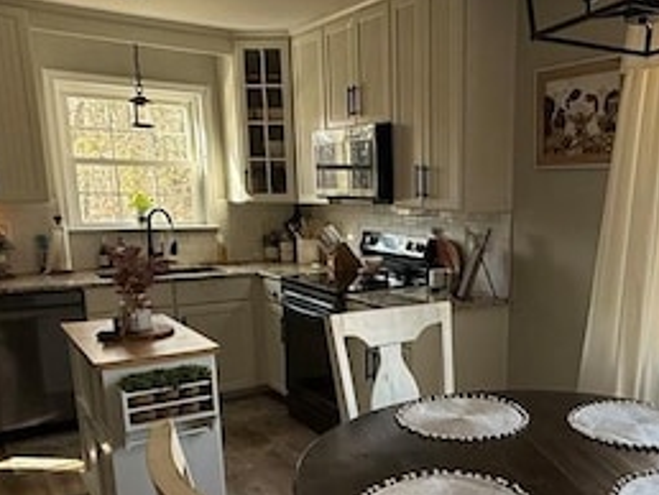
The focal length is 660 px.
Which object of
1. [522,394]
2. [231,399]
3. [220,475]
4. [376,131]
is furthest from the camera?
[231,399]

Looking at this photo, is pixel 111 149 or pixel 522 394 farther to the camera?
pixel 111 149

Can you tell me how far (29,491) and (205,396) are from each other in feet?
4.29

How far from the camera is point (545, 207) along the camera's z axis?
3.23 meters

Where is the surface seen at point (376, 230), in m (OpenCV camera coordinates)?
(0.36, -0.09, 4.56)

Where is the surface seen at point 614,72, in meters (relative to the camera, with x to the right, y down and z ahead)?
(1.25, -0.75, 2.81)

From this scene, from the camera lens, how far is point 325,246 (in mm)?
4928

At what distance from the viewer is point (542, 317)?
3.25 metres

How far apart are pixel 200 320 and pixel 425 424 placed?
128 inches

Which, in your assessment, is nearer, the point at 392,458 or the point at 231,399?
the point at 392,458

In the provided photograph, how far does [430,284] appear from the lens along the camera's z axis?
357cm

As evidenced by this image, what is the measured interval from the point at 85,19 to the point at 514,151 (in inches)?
113

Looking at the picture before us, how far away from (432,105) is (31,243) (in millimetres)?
2801

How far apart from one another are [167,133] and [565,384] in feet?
11.4

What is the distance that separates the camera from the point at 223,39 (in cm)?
516

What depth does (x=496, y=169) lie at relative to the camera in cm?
341

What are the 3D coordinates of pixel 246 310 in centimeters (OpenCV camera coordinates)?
(-53, 47, 492)

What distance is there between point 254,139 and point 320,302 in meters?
1.63

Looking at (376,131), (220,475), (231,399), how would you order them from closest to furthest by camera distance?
(220,475) → (376,131) → (231,399)

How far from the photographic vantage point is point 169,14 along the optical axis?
4709 millimetres

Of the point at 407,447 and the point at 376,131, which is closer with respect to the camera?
the point at 407,447

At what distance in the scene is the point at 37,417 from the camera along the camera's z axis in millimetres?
4248

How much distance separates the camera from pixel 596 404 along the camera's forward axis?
182 centimetres
